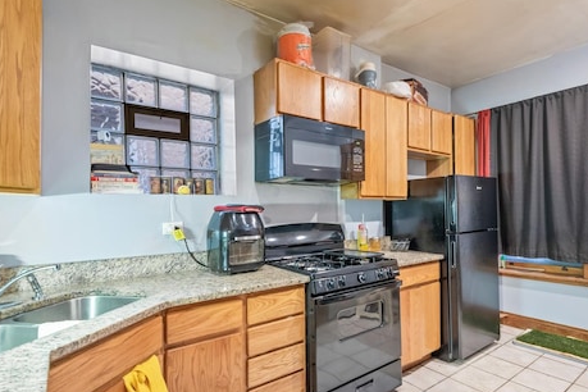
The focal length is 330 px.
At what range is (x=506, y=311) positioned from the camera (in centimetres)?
336

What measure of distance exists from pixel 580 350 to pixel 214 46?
3.83m

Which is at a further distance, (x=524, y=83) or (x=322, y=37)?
(x=524, y=83)

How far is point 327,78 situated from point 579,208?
258cm

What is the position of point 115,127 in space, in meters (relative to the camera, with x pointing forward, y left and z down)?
(2.42, 1.23, -0.47)

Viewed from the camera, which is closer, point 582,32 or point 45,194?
point 45,194

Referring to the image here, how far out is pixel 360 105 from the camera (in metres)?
2.67

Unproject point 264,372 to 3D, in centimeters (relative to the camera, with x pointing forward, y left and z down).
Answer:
(174, 15, 94)

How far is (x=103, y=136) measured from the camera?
2345 millimetres

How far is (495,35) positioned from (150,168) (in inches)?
121

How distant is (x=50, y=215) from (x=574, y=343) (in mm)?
4077

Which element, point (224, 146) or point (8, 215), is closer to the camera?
point (8, 215)

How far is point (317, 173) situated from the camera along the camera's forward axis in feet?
7.69

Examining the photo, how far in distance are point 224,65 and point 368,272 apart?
68.4 inches

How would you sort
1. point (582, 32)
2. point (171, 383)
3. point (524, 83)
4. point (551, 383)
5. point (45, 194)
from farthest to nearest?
point (524, 83)
point (582, 32)
point (551, 383)
point (45, 194)
point (171, 383)

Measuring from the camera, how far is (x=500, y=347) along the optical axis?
2.82 metres

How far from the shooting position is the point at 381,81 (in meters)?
3.37

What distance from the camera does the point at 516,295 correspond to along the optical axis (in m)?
3.29

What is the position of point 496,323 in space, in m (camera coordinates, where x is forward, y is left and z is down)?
(2.83, -1.87, 1.17)

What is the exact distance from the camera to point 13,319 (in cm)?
141

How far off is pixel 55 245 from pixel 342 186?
2005 millimetres

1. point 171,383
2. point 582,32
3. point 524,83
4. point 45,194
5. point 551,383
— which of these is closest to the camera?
point 171,383

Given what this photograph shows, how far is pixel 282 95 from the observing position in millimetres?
2271
